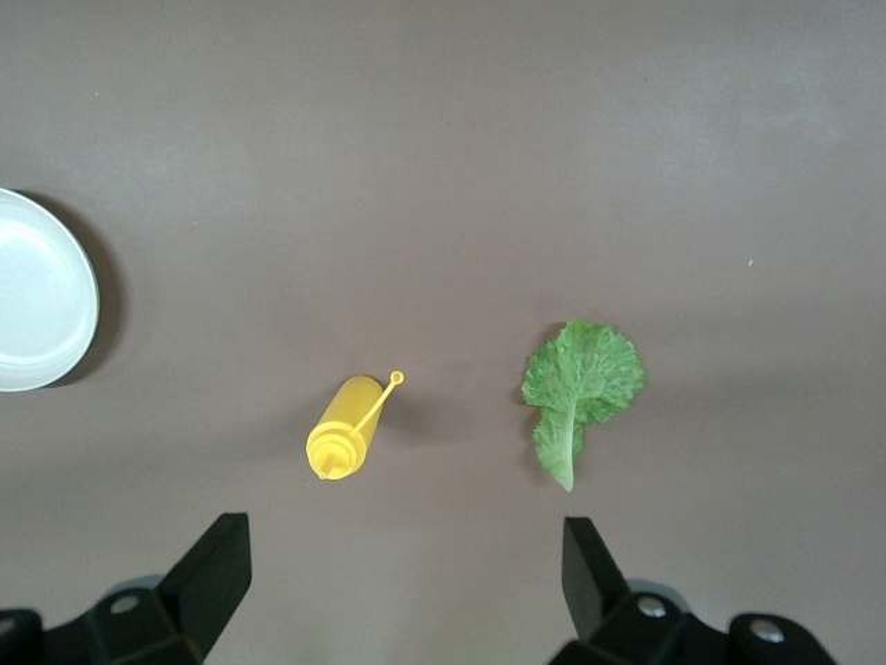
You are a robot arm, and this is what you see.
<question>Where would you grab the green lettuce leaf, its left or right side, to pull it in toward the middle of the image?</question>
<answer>left</answer>
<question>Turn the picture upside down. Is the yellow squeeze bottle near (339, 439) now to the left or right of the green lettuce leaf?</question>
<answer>right</answer>
